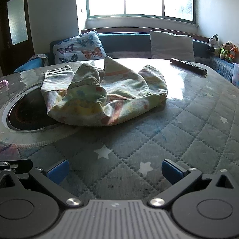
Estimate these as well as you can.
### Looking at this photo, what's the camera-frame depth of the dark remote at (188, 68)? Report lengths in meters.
0.496 m

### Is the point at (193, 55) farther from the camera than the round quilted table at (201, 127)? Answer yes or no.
yes

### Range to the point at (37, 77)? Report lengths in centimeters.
47.8 cm

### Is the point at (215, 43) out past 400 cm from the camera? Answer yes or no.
no

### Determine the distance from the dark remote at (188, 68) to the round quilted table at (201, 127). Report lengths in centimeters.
36.9 cm

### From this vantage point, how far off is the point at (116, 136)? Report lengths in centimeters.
20.9 cm

